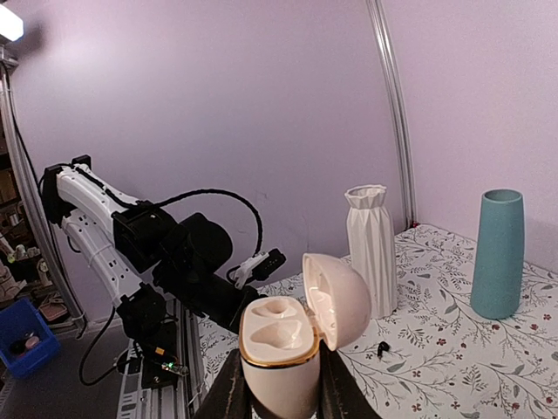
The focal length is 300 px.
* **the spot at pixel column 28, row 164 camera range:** 54.3cm
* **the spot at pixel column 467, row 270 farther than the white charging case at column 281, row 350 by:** 49.3cm
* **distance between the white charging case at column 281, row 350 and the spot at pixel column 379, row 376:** 40.9cm
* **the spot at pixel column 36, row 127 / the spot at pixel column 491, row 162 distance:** 108.3cm
